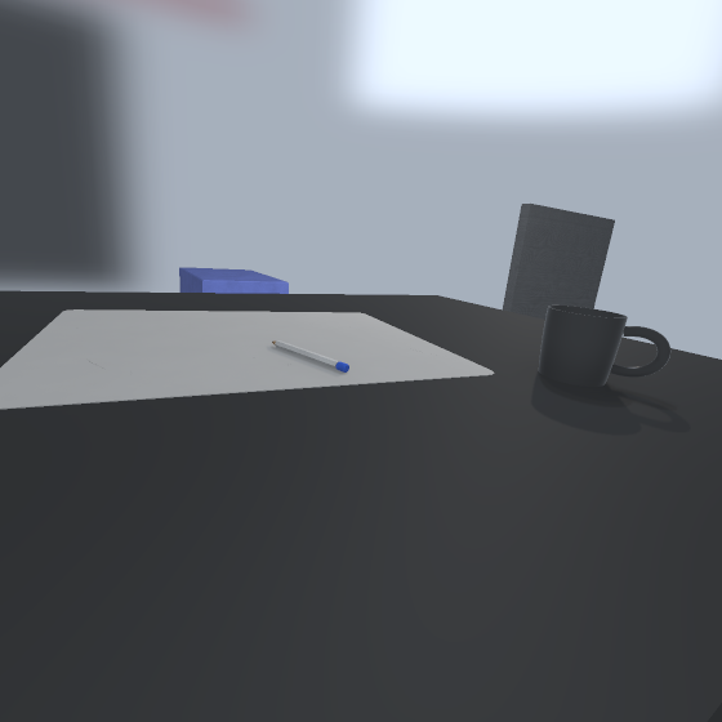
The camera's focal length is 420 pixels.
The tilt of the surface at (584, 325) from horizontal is 89 deg.
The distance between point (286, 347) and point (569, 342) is 27.1 cm.
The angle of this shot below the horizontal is 16 deg.
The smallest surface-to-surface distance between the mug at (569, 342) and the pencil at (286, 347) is 20.0 cm.
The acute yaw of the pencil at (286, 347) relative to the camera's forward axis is 50 deg.
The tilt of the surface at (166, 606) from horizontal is 0 deg.
